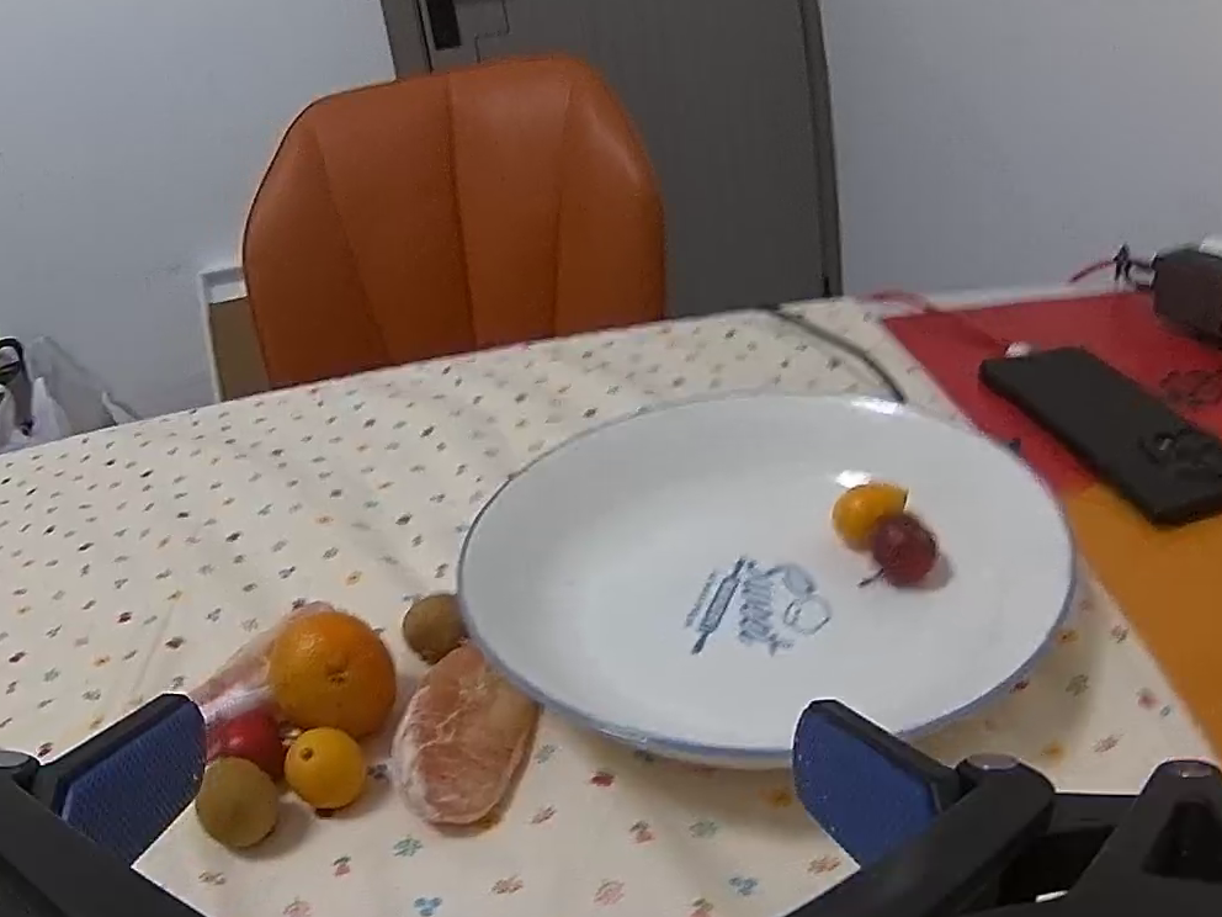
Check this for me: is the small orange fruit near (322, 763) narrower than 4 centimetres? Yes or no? yes
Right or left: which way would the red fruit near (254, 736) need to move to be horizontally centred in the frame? right
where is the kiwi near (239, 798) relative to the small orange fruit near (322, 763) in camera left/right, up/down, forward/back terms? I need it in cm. left: 2.4 centimetres, down: 1.0 centimetres, back: 0.9 centimetres
